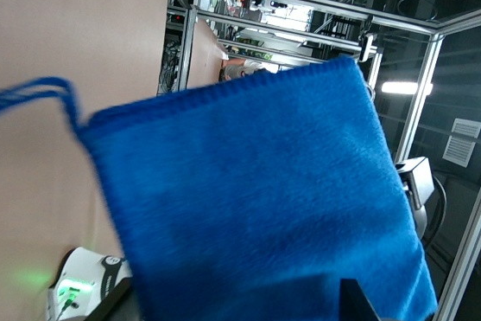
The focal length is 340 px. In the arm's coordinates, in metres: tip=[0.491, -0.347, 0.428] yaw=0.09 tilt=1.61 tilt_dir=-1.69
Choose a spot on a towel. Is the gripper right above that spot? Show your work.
Towel: pixel (252, 189)
Spot straight below the gripper: (240, 298)
Offset right in the picture ~ 0.056 m
Offset up in the picture ~ -0.004 m
Picture right, in the arm's axes = (cos(yaw), sin(yaw)) = (cos(0.09), sin(0.09)) = (0.996, 0.090)
Picture up, in the arm's axes = (-sin(yaw), cos(yaw)) = (-0.090, 0.996)
Move = offset right * picture right + offset up * picture up = 0.056 * (0.996, 0.090) + (-0.004) * (-0.090, 0.996) = (0.056, 0.001) m
New position = tip + move = (0.491, -0.347) + (0.056, 0.001) = (0.547, -0.346) m
Distance to move = sqrt(0.056**2 + 0.001**2) = 0.056 m
Lined up (within 0.02 m)? 0.056 >= 0.02, so no
